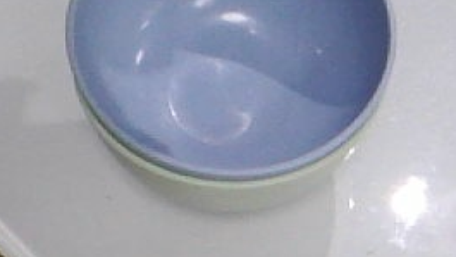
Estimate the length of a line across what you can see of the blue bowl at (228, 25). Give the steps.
Physical size: about 13.4 cm
Edge pixels: (67, 37), (391, 37)
Size in pixels = 391 - 67 = 324 px
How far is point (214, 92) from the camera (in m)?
0.403
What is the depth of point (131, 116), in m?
0.381
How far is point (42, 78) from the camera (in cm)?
42.7
